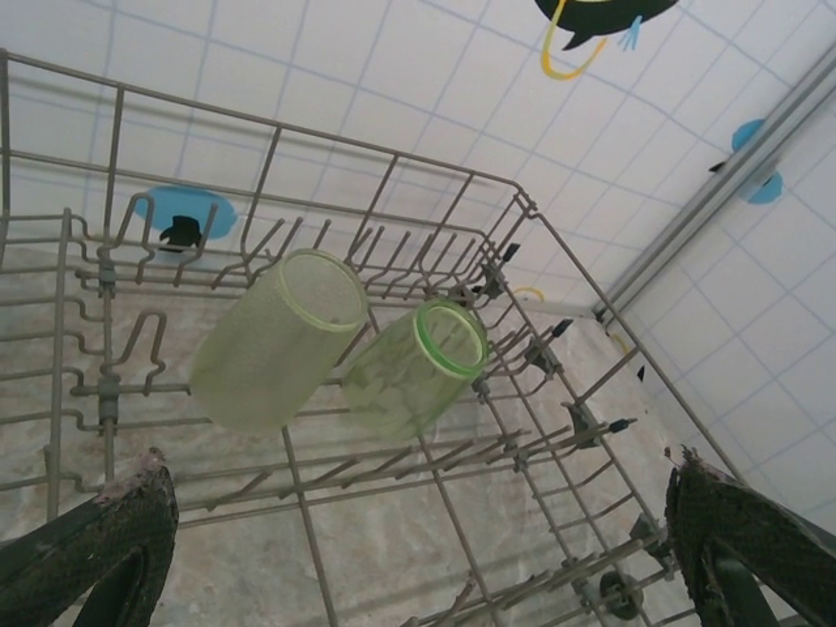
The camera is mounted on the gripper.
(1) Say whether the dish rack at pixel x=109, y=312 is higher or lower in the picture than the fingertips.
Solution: higher
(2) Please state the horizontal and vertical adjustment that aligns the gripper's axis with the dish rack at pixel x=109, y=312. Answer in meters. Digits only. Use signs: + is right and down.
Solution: -0.219, 0.089
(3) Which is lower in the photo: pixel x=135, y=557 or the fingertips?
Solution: pixel x=135, y=557
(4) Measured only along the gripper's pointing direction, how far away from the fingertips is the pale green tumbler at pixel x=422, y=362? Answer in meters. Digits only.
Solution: 0.219
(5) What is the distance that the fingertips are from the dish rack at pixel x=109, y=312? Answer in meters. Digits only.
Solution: 0.342
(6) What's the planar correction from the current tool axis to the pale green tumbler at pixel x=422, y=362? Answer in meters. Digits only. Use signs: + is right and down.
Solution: 0.002, 0.111
